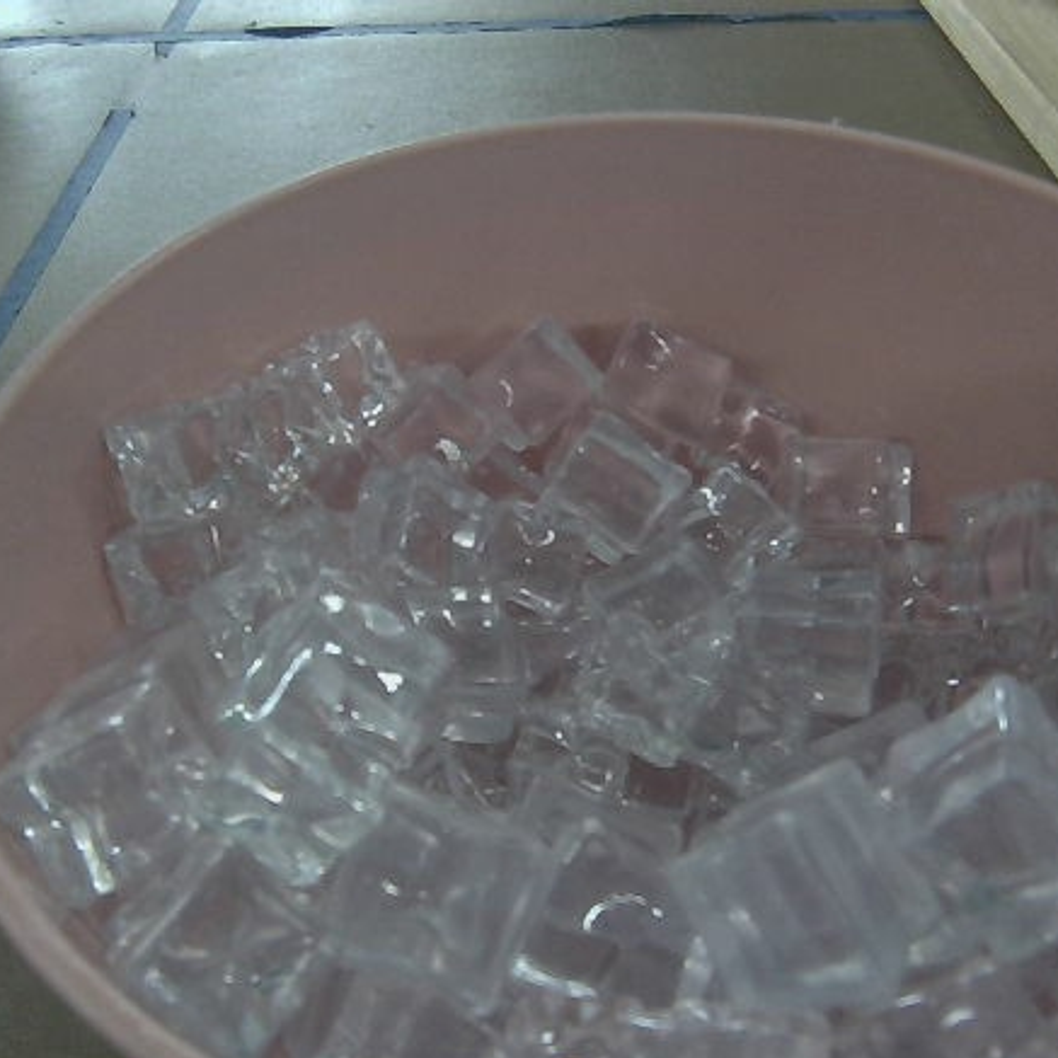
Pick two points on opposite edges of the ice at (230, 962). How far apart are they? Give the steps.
True size ~ 2.3 cm
Endpoints: (148, 885), (287, 1016)
Apparent size = sqrt((287 - 148)**2 + (1016 - 885)**2) = 191 px
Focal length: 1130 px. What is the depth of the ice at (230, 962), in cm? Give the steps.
Depth = focal length * true size / apparent size = 1130 * 2.3 / 191 = 13.6 cm
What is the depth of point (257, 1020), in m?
0.130
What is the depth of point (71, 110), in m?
0.468
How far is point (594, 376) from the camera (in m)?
0.233
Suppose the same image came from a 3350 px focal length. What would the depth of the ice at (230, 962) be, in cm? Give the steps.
Depth = focal length * true size / apparent size = 3350 * 2.3 / 191 = 40.3 cm
